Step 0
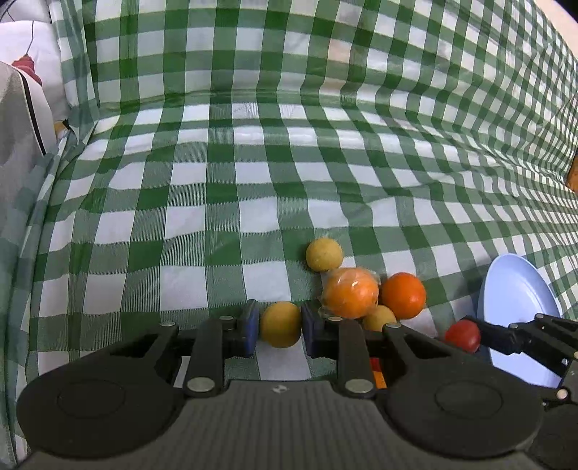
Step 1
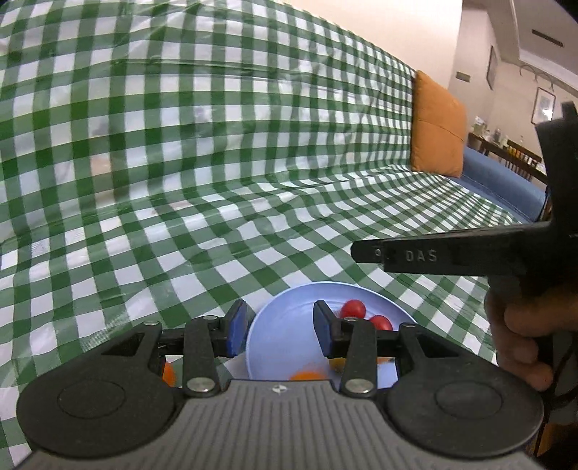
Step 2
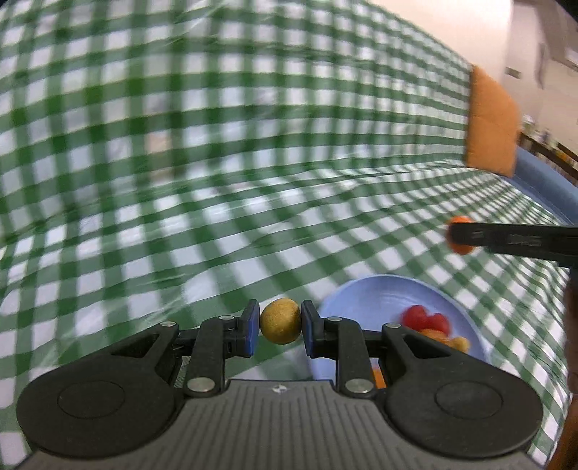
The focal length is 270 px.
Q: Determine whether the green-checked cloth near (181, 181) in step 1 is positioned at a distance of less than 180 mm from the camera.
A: No.
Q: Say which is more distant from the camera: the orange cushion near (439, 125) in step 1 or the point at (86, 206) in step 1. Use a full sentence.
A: Ranking the orange cushion near (439, 125) in step 1 and the point at (86, 206) in step 1 by depth, the farther comes out as the orange cushion near (439, 125) in step 1.
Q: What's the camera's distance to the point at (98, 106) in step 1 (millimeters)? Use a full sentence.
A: The z-distance from the camera to the point at (98, 106) in step 1 is 283 mm.
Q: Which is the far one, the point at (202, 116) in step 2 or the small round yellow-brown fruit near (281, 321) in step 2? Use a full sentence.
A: Comparing the small round yellow-brown fruit near (281, 321) in step 2 and the point at (202, 116) in step 2, the more distant object is the point at (202, 116) in step 2.
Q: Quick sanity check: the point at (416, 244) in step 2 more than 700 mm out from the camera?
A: No.
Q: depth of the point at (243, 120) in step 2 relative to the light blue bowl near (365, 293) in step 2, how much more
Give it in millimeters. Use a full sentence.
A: The camera's distance to the point at (243, 120) in step 2 is greater than its distance to the light blue bowl near (365, 293) in step 2 by 129 mm.
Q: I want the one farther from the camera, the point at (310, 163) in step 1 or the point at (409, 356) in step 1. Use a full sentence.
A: Of the point at (310, 163) in step 1 and the point at (409, 356) in step 1, the more remote from the camera is the point at (310, 163) in step 1.
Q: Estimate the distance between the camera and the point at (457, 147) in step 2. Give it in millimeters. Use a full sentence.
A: The depth at the point at (457, 147) in step 2 is 794 mm.
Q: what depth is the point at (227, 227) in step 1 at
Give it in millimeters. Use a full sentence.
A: Along the camera's viewing axis, the point at (227, 227) in step 1 is 398 mm out.
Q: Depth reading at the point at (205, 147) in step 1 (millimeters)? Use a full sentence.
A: The point at (205, 147) in step 1 appears at a camera distance of 436 mm.
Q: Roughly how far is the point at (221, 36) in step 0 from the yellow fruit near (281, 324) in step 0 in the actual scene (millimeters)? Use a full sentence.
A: The Euclidean distance from the point at (221, 36) in step 0 to the yellow fruit near (281, 324) in step 0 measures 320 mm.
